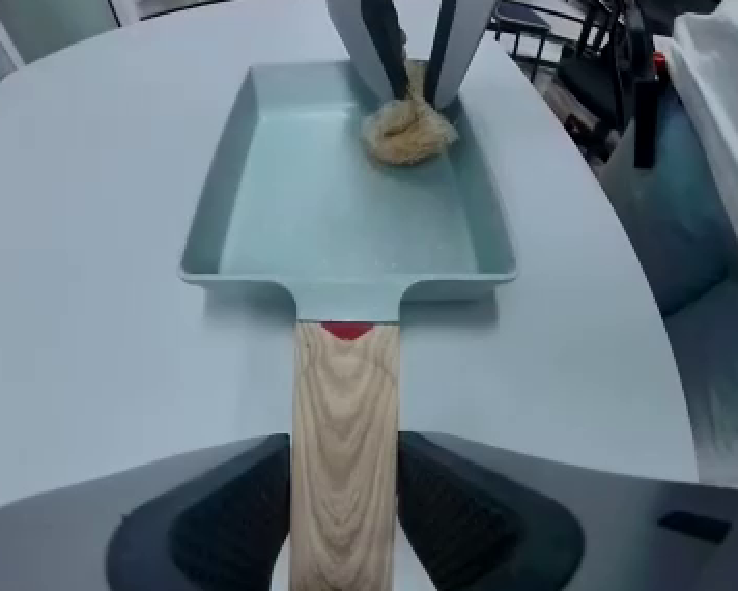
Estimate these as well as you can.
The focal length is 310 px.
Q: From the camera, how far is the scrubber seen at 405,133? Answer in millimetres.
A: Estimated at 178 millimetres.
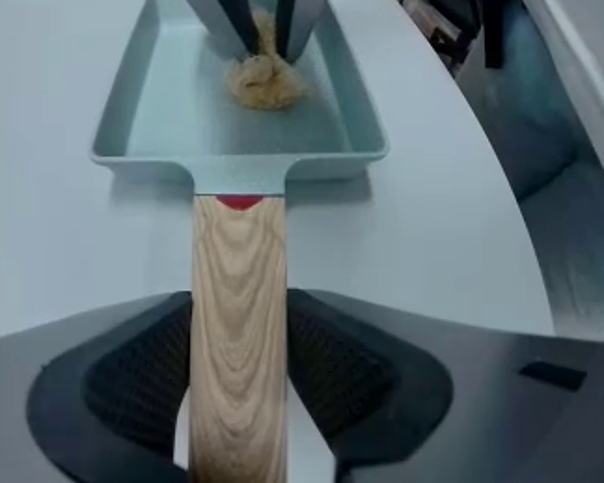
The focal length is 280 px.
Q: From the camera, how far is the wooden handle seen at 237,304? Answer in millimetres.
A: Estimated at 106 millimetres.
